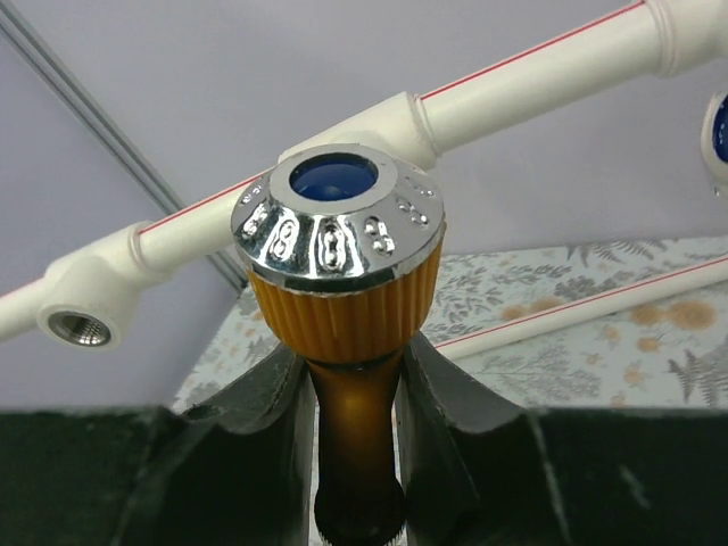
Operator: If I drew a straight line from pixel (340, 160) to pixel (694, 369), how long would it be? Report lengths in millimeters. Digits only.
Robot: 481
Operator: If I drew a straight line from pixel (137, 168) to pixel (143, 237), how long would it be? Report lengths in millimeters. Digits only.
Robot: 659
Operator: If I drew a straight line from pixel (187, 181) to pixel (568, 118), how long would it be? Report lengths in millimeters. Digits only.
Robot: 625
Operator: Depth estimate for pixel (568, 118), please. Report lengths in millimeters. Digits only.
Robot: 493
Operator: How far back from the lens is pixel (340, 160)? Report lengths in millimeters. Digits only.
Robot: 102
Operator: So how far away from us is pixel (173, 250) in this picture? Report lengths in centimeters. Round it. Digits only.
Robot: 22
